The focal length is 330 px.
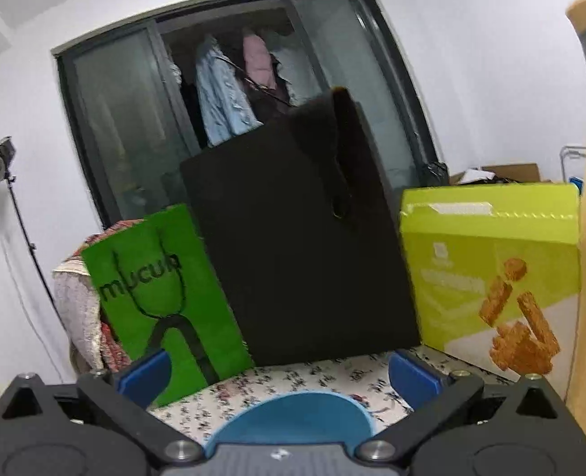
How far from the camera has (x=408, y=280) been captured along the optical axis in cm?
38.5

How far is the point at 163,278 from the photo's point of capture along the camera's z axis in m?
0.446

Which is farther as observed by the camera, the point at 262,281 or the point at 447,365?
the point at 262,281

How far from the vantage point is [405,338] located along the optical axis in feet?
1.328

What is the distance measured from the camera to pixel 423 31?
2266mm

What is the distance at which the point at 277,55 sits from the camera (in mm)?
2650

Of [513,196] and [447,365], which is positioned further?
[447,365]

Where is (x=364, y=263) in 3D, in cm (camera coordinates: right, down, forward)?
(8.6, 3.0, 39.5)

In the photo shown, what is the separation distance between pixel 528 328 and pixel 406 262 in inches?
6.73

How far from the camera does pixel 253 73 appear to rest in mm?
2410

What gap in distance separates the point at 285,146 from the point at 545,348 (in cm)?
35.2

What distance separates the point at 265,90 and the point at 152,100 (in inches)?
38.57

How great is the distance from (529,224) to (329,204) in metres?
0.225

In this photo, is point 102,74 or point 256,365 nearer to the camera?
point 256,365

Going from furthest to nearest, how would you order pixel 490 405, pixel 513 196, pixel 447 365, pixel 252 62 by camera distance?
pixel 252 62, pixel 447 365, pixel 513 196, pixel 490 405

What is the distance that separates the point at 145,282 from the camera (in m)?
0.438

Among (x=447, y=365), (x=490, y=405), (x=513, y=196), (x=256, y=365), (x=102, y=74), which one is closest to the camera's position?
(x=490, y=405)

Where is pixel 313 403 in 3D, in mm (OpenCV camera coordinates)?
(20, 148, 276)

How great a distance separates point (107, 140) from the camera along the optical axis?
173.2 cm

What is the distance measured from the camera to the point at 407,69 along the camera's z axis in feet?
7.463

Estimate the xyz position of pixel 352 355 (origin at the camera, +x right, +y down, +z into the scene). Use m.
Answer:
(0.083, 0.160, 0.435)

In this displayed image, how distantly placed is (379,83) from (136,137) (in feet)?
5.777

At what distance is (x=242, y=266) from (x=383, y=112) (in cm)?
227.3
